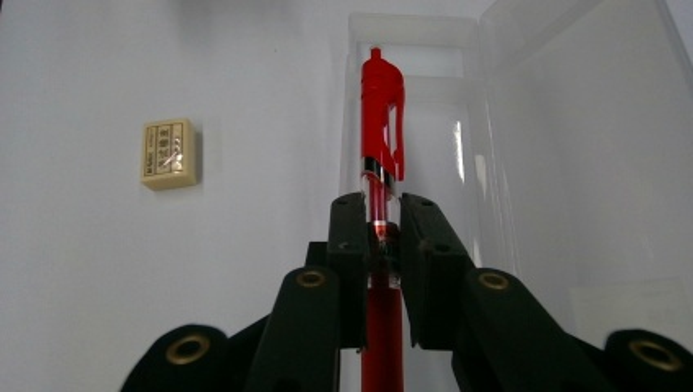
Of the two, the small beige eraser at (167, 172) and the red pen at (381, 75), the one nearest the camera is the red pen.
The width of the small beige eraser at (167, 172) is 0.024 m.
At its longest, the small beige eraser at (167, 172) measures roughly 0.034 m.
